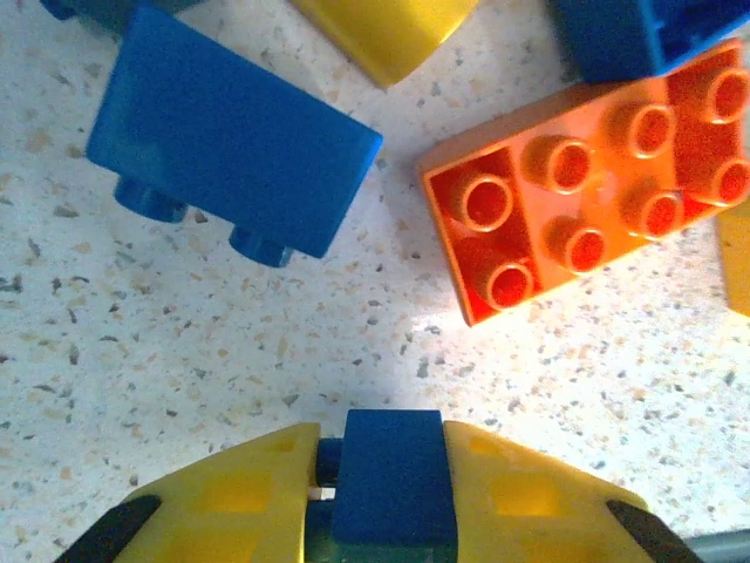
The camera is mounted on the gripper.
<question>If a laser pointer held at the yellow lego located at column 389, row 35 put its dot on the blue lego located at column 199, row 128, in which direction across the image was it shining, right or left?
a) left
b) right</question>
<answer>a) left</answer>
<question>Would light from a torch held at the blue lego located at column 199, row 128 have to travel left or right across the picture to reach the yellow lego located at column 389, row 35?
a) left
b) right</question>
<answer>b) right</answer>
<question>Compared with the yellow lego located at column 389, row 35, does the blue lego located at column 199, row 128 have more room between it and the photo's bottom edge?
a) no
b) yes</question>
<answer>a) no</answer>
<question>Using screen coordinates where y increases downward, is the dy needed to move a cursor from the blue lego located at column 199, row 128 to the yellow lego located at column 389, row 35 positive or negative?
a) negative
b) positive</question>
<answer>a) negative</answer>
